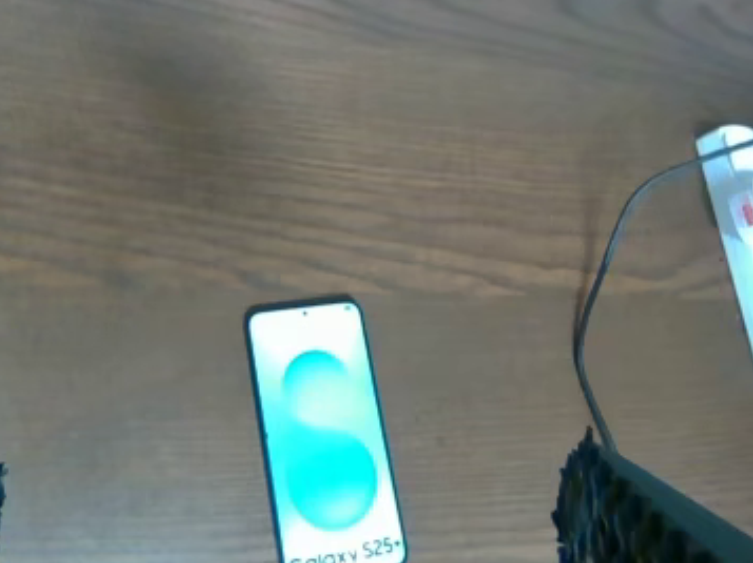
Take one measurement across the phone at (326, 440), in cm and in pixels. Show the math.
Physical size ~ 7.5 cm
Endpoints: (264, 451), (385, 431)
Size in pixels = sqrt((385 - 264)**2 + (451 - 431)**2) = 123 px
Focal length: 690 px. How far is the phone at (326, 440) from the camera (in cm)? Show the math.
Distance = focal length * physical size / size in pixels = 690 * 7.5 / 123 = 42.1 cm
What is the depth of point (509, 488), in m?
0.434
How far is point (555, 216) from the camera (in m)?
0.513
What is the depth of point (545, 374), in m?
0.468
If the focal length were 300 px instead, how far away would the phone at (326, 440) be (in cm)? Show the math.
Distance = focal length * physical size / size in pixels = 300 * 7.5 / 123 = 18.3 cm
